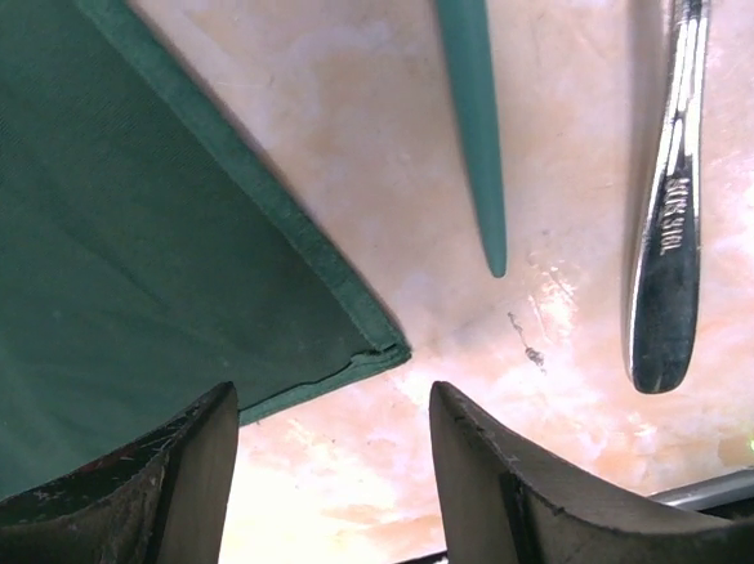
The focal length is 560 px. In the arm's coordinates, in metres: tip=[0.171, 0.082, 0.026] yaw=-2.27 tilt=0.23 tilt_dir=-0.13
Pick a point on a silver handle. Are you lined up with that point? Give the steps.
Silver handle: pixel (668, 251)
Going straight down, the gripper lands at: (341, 348)
Gap right in the image ~ 0.075 m
Gap up in the image ~ 0.042 m
Image right, in the arm's axes = (cos(yaw), sin(yaw)) = (cos(-2.27), sin(-2.27)) = (-0.644, -0.765)
Image up, in the arm's axes = (-sin(yaw), cos(yaw)) = (0.765, -0.644)
Move = gap right * image right + gap up * image up = 0.075 * (-0.644, -0.765) + 0.042 * (0.765, -0.644) = (-0.016, -0.084) m
Goal = tip + move = (0.171, 0.082) + (-0.016, -0.084) = (0.155, -0.002) m
Distance to move = sqrt((-0.016)**2 + (-0.084)**2) = 0.086 m
Lined up (within 0.02 m)? 0.086 >= 0.02, so no
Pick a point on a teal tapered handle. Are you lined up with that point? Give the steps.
Teal tapered handle: pixel (478, 142)
Going straight down, the gripper lands at: (341, 348)
Gap right in the image ~ 0.028 m
Gap up in the image ~ 0.064 m
Image right, in the arm's axes = (cos(yaw), sin(yaw)) = (cos(-2.27), sin(-2.27)) = (-0.644, -0.765)
Image up, in the arm's axes = (-sin(yaw), cos(yaw)) = (0.765, -0.644)
Move = gap right * image right + gap up * image up = 0.028 * (-0.644, -0.765) + 0.064 * (0.765, -0.644) = (0.031, -0.063) m
Goal = tip + move = (0.171, 0.082) + (0.031, -0.063) = (0.202, 0.019) m
Distance to move = sqrt(0.031**2 + (-0.063)**2) = 0.070 m
Lined up (within 0.02 m)? 0.070 >= 0.02, so no
